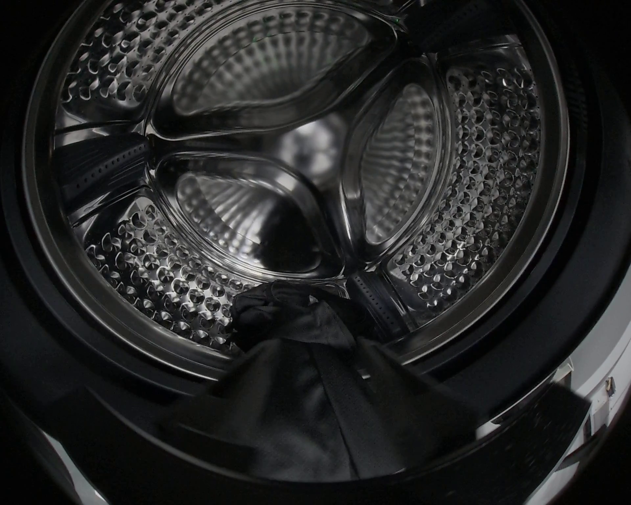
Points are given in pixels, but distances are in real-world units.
Measured point to point, the point at 209,264 and the point at 449,348 are 349 mm apart.
Seen from the camera, the point at 399,111 lies at a depth of 203 mm.
The estimated distance from the point at 399,111 to the point at 365,276 is 289 mm.
From the viewpoint, the point at 275,120 is farther than the point at 449,348 by approximately 66 mm.
The depth of the point at 365,276 is 313 mm.
The range from the camera to the point at 209,264 is 275 mm.
The point at 408,179 lies at roughly 278 mm from the camera.
Seen from the camera, the point at 460,319 lies at a depth of 117 mm.
